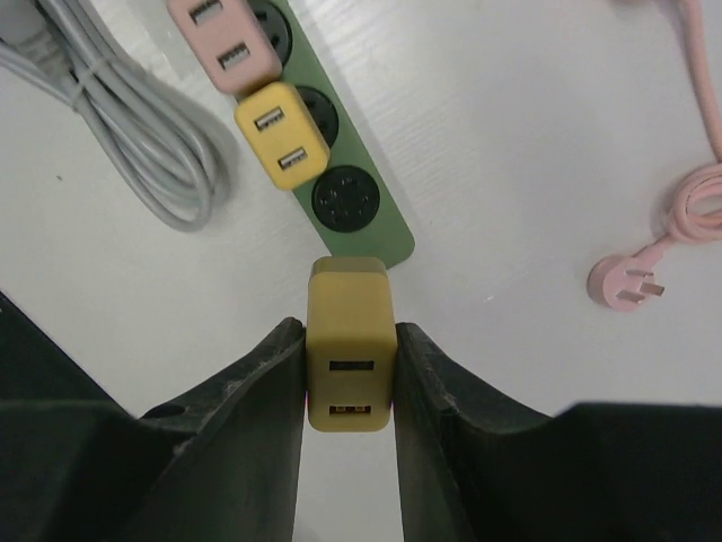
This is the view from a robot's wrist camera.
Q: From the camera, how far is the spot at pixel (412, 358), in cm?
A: 10.3 centimeters
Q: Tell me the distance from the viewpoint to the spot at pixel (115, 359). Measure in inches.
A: 11.6 inches
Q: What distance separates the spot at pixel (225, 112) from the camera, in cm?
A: 24.5 centimeters
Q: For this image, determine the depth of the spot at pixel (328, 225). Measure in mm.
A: 242 millimeters
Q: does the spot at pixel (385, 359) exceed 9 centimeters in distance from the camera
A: yes
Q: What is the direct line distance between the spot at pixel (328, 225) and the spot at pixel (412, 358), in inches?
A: 5.8 inches
